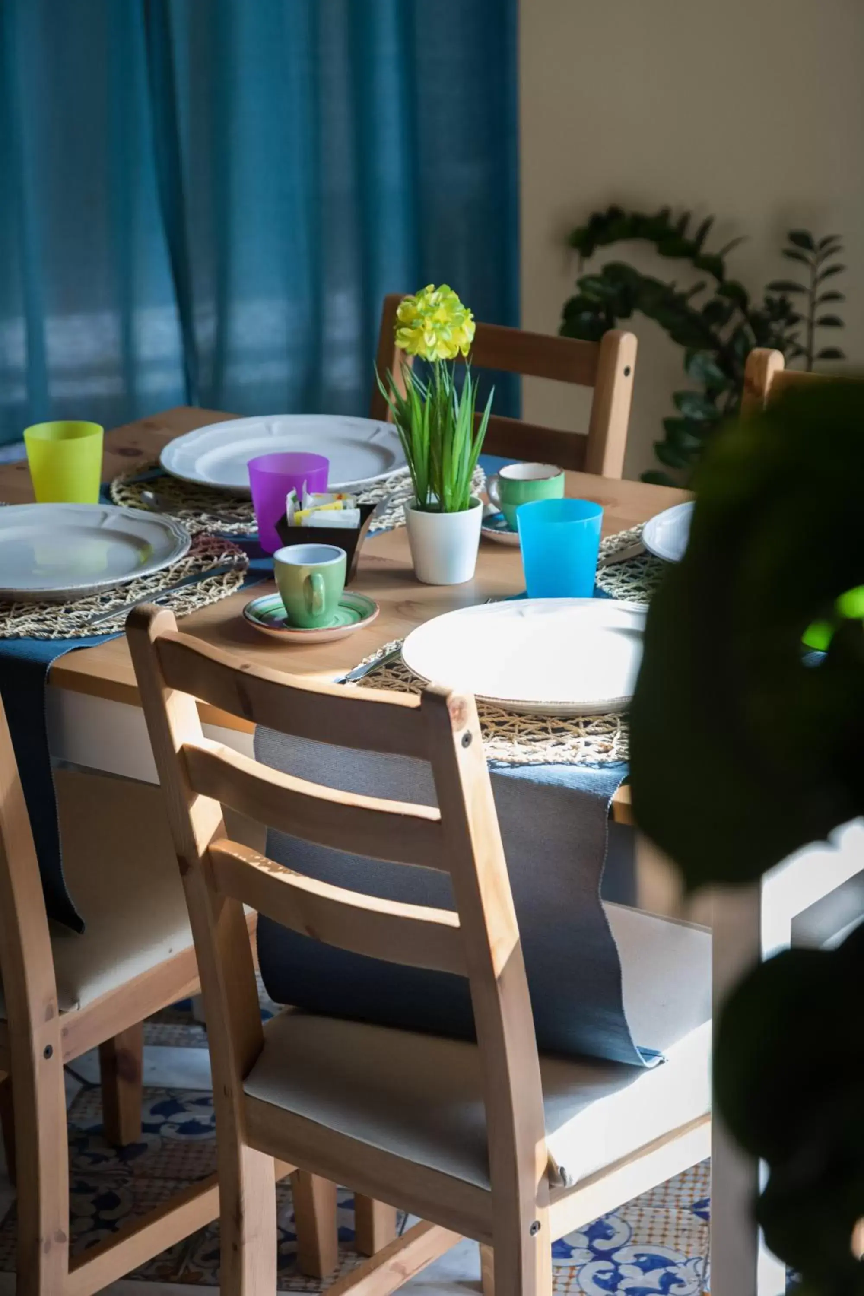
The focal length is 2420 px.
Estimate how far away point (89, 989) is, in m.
2.242
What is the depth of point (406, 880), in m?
2.076
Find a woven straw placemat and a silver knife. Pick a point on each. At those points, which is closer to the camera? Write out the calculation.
Woven straw placemat: pixel (241, 509), depth ≈ 257.5 cm
Silver knife: pixel (161, 594), depth ≈ 232.0 cm
Compare the depths: 232.0 < 257.5
Closer: silver knife
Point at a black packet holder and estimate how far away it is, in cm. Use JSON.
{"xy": [331, 537], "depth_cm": 230.2}
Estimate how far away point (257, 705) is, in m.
1.854
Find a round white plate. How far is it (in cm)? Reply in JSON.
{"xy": [281, 434], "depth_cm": 283.2}
